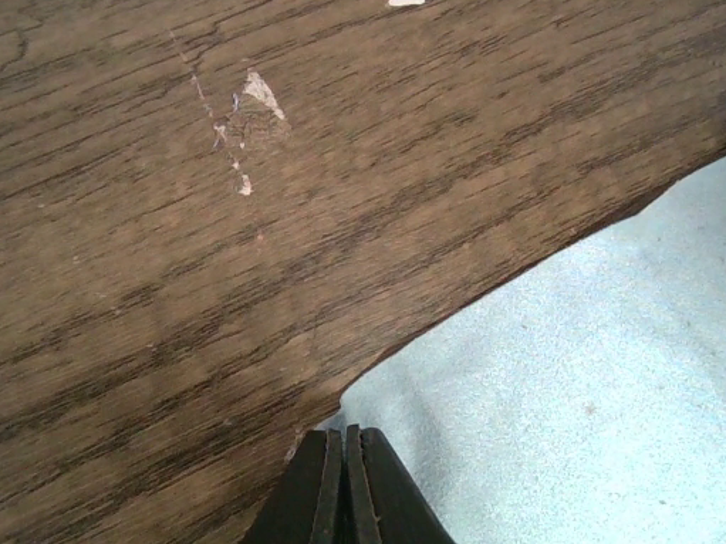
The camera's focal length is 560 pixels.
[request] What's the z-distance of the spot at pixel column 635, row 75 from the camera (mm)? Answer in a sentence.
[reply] From the look of it, the spot at pixel column 635, row 75 is 122 mm from the camera.
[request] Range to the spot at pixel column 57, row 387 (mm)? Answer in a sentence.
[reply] The distance from the camera to the spot at pixel column 57, row 387 is 89 mm.
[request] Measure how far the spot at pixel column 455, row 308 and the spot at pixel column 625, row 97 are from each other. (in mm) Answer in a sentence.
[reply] The estimated distance from the spot at pixel column 625, row 97 to the spot at pixel column 455, row 308 is 61 mm.
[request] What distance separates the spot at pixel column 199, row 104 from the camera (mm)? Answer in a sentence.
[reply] Measured from the camera, the spot at pixel column 199, row 104 is 98 mm away.
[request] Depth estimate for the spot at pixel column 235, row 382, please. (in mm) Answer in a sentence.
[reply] The distance from the camera to the spot at pixel column 235, row 382 is 96 mm.
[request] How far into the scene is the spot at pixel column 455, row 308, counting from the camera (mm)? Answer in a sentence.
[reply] Measured from the camera, the spot at pixel column 455, row 308 is 107 mm away.
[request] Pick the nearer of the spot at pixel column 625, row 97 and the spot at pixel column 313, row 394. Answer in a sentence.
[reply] Checking the spot at pixel column 625, row 97 against the spot at pixel column 313, row 394, the one with less depth is the spot at pixel column 313, row 394.
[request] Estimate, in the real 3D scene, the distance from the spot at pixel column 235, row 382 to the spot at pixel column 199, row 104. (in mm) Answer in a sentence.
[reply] The segment joining the spot at pixel column 235, row 382 and the spot at pixel column 199, row 104 has a length of 50 mm.
